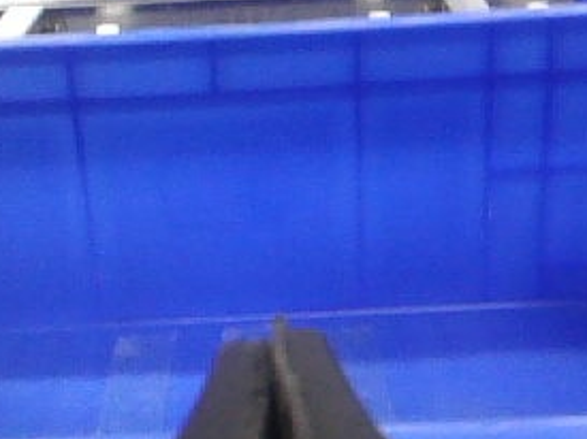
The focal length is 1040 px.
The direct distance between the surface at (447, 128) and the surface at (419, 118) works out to 1.5 cm.
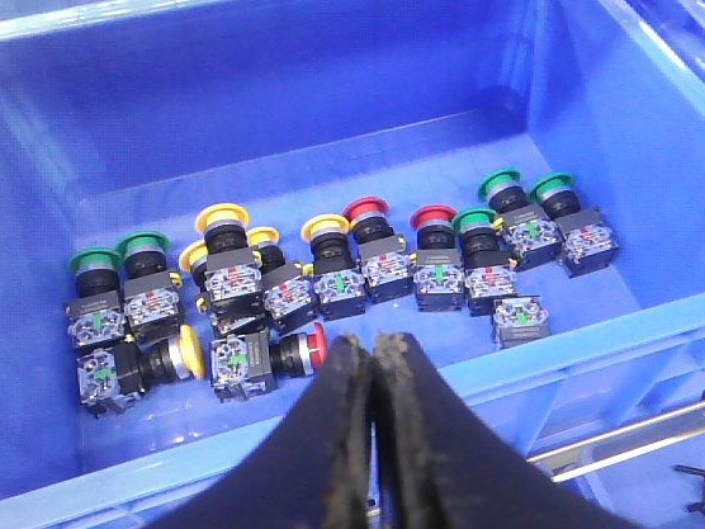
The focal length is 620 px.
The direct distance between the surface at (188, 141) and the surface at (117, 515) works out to 31.9 cm.
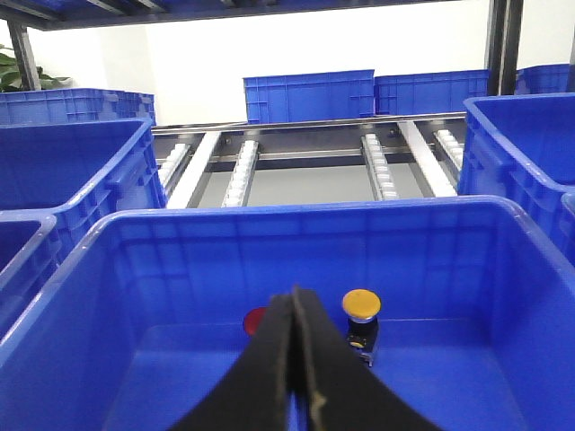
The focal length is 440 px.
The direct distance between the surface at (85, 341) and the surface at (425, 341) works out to 34.8 cm.
